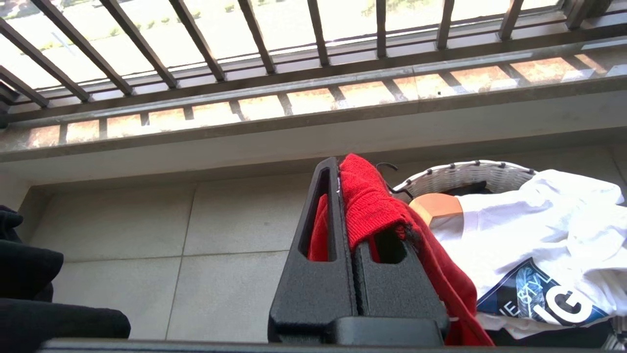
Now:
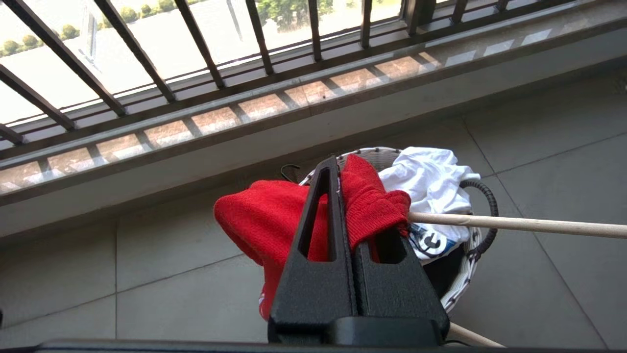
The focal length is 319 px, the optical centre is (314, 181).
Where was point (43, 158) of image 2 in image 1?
[145, 112]
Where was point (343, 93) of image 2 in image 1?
[463, 92]
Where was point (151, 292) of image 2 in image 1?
[213, 264]
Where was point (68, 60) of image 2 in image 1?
[185, 19]
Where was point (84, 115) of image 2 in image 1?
[187, 76]
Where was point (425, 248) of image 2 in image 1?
[555, 309]
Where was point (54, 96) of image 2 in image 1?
[166, 55]
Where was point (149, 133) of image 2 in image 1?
[242, 103]
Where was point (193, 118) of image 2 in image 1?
[288, 95]
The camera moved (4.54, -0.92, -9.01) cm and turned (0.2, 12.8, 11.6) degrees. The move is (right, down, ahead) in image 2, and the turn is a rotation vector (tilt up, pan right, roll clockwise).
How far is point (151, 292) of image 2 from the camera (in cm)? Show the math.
Same point in image 1: (213, 264)
Lens distortion: small
Without the rotation = (213, 264) rotated by (-0.2, -12.8, -11.6) degrees = (149, 301)
Shift in y = 301 - 292 = 9 px, too small to triangulate
Depth ≈ 91.8 cm
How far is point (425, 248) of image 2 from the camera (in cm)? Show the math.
Same point in image 1: (555, 309)
Lens distortion: small
Without the rotation = (555, 309) rotated by (-0.2, -12.8, -11.6) degrees = (476, 256)
Shift in x = 476 - 425 = 51 px
Pixels from centre = 476 - 314 = 162 px
Depth = (focal length × move right - pixels from centre × move ahead) / shift = (319 × 4.54 - 162 × (-9.01)) / 51 = (1448.26 - (-1459.62)) / 51 = 2907.88 / 51 = 57.0 cm
